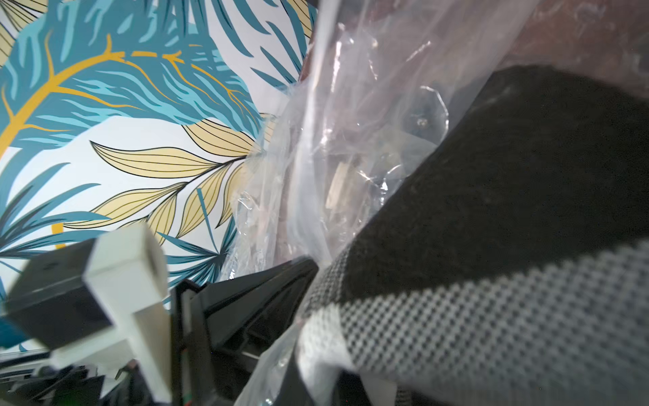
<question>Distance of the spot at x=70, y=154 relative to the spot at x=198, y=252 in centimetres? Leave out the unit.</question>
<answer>31.4</answer>
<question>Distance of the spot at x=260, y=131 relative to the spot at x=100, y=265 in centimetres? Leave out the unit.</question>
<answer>52.4</answer>
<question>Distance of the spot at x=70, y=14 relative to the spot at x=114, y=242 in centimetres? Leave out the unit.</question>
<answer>49.9</answer>
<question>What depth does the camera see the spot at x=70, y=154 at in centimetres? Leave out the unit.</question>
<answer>42.0</answer>
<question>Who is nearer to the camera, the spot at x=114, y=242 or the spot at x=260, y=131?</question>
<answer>spot at x=114, y=242</answer>
